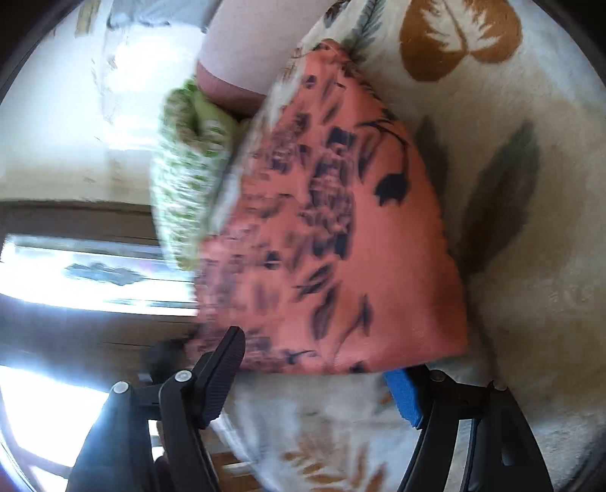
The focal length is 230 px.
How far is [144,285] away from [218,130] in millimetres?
940

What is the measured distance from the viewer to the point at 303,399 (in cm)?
17.6

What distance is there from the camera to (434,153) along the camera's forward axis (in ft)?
0.345

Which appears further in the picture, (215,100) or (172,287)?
(172,287)

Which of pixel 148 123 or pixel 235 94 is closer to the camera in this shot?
pixel 235 94

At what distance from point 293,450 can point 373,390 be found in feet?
0.432

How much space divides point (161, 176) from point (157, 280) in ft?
2.387

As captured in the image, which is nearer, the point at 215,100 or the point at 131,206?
the point at 215,100

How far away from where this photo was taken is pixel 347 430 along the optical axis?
0.419ft

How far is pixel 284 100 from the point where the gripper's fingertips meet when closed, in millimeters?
331

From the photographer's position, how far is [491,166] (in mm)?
77

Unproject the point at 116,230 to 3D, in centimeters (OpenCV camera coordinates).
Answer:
(-102.2, -18.3, 94.0)

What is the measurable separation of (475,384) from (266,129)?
0.408 m

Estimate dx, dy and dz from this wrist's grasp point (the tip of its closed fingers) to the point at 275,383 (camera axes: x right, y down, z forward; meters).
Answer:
(-0.033, 0.087, 0.089)

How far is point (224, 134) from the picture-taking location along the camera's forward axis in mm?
415

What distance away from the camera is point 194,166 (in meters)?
0.435

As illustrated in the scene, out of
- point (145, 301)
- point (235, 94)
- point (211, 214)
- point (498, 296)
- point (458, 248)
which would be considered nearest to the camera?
point (498, 296)

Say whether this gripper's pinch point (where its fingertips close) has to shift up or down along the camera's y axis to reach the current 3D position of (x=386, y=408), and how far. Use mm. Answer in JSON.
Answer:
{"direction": "down", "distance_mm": 46}

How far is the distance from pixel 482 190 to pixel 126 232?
1385 millimetres

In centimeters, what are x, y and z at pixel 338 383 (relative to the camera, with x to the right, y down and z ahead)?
(2.3, 8.4, 14.8)

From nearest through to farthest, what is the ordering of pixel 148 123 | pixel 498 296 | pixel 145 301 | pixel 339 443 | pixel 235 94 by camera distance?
pixel 498 296 → pixel 339 443 → pixel 235 94 → pixel 148 123 → pixel 145 301

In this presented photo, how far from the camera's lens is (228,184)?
472 millimetres

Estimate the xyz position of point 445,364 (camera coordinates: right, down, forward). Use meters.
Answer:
(0.068, 0.049, 0.092)

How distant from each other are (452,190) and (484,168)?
0.072 feet

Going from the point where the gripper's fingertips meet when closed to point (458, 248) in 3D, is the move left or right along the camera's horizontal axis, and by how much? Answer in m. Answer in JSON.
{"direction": "right", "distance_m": 0.072}

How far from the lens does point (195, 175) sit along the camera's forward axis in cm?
45.4

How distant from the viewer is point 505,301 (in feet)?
0.233
